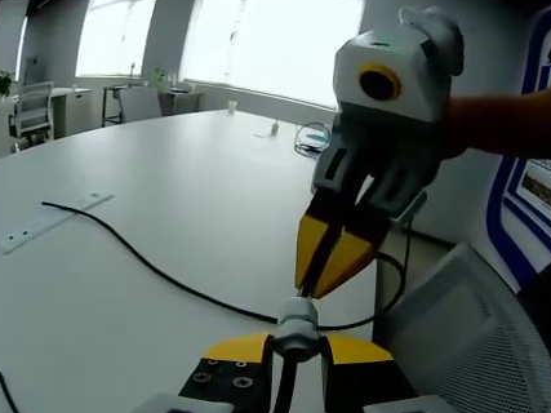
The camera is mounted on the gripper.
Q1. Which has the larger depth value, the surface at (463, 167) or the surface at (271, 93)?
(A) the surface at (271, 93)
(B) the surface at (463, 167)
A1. A

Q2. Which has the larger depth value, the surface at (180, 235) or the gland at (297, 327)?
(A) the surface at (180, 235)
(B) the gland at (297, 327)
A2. A

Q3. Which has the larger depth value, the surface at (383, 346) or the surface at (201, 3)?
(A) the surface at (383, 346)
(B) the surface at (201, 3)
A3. B

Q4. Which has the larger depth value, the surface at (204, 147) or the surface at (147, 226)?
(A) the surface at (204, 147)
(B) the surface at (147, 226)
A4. A

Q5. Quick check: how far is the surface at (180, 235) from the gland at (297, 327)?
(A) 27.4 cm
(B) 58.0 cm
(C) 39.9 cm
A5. C

